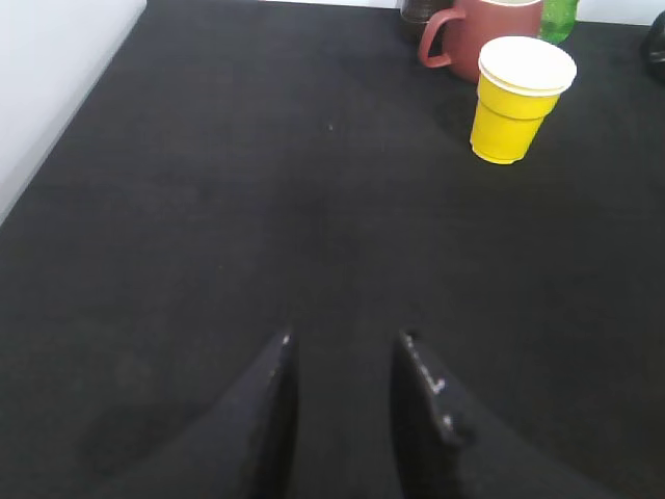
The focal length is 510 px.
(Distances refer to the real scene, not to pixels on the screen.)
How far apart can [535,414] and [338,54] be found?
402 mm

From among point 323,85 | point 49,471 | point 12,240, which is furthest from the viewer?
point 323,85

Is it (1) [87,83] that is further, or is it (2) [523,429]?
(1) [87,83]

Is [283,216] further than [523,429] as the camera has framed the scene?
Yes

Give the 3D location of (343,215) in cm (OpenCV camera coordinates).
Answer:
(0.8, -1.3, 38.8)

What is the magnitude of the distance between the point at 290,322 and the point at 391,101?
261 mm

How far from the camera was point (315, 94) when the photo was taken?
49.6cm

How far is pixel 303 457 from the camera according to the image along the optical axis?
27.0 centimetres

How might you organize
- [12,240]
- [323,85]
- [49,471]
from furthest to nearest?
[323,85], [12,240], [49,471]

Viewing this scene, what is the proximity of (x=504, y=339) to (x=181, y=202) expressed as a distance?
25.2 cm

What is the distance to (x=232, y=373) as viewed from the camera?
0.301 metres

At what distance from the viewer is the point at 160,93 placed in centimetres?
49.1

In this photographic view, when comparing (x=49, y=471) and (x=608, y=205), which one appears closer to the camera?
(x=49, y=471)

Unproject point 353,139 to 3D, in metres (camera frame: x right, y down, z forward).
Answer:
(0.019, -0.082, 0.450)

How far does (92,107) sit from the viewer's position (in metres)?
0.473

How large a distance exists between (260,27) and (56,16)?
0.204 m

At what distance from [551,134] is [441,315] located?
22.9 cm

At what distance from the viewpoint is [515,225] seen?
0.385 metres

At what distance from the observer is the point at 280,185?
0.409 meters

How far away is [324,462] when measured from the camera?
26.9 cm

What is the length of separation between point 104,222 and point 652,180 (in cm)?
43.3

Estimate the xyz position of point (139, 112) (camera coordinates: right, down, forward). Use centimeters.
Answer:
(-17.6, -10.9, 46.9)

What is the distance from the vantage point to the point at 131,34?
0.563 meters
